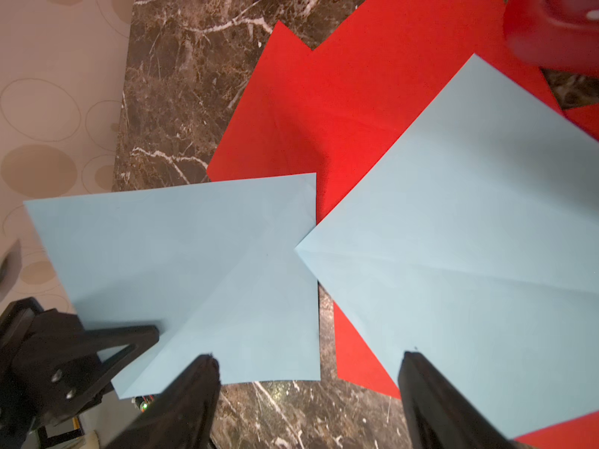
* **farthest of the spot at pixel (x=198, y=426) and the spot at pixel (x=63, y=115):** The spot at pixel (x=63, y=115).
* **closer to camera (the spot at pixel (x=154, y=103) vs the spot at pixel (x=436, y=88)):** The spot at pixel (x=436, y=88).
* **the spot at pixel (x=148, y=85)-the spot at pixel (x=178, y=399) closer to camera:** The spot at pixel (x=178, y=399).
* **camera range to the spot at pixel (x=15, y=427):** 152 mm.
